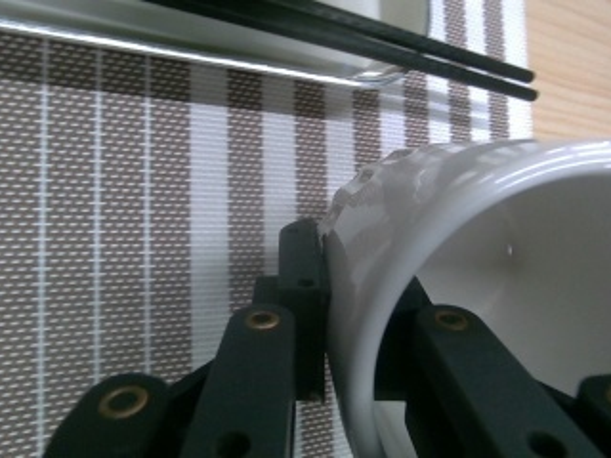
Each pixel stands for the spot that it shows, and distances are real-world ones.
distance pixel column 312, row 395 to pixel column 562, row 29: 21.8 centimeters
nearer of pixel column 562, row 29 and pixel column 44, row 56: pixel column 44, row 56
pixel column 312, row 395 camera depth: 7.9 centimeters
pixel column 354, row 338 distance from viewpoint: 7.1 centimeters
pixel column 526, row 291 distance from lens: 15.8 centimeters
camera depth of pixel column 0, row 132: 10.0 centimeters
